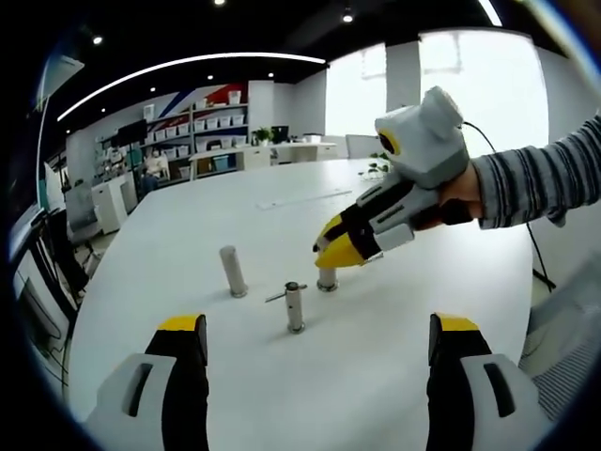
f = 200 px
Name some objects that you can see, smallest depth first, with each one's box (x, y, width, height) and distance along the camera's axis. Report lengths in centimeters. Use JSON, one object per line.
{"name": "metal cylinder", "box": [285, 282, 20, 52], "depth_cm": 16.1}
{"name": "metal cylinder", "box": [220, 245, 28, 53], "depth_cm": 22.4}
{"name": "gray office chair", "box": [346, 134, 38, 25], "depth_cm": 159.4}
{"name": "white desk", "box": [189, 143, 148, 37], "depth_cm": 257.2}
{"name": "green potted plant", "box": [253, 128, 20, 19], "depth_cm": 289.9}
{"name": "white storage bin", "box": [194, 98, 13, 12], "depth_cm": 355.4}
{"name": "white storage bin", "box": [193, 119, 13, 13], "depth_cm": 367.6}
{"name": "white storage bin", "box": [207, 117, 12, 13], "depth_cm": 378.6}
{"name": "white storage bin", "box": [228, 90, 13, 14], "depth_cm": 379.0}
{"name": "white storage bin", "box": [219, 116, 12, 12], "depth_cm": 391.7}
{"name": "white storage bin", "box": [232, 115, 13, 11], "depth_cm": 405.1}
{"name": "white storage bin", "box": [221, 137, 12, 12], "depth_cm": 417.0}

